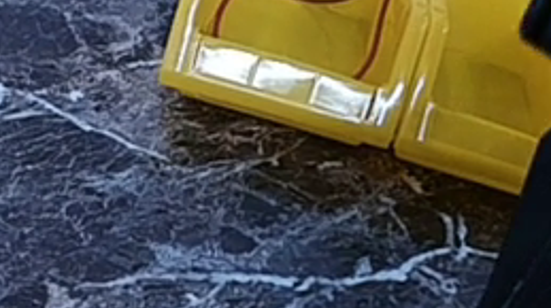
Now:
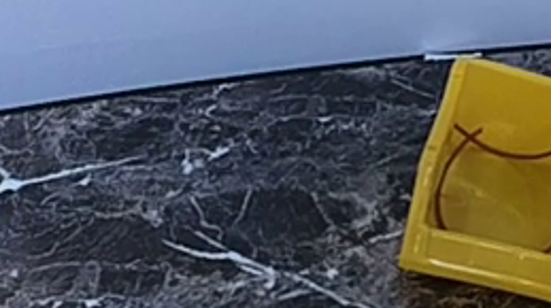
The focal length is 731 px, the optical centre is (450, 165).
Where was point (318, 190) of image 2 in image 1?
[73, 10]
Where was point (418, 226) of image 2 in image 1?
[186, 29]
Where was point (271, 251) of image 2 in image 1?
[3, 67]
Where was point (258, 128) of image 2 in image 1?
out of view
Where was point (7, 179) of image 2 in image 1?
out of view
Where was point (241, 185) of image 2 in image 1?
out of view
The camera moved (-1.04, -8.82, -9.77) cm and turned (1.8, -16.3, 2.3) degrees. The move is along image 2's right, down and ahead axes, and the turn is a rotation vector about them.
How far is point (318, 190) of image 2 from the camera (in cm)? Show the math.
In image 1: (73, 10)
Lens distortion: too large to triangulate
Estimated depth ≈ 52.3 cm
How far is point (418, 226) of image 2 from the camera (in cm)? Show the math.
In image 1: (186, 29)
Lens distortion: too large to triangulate
Estimated depth ≈ 44.9 cm
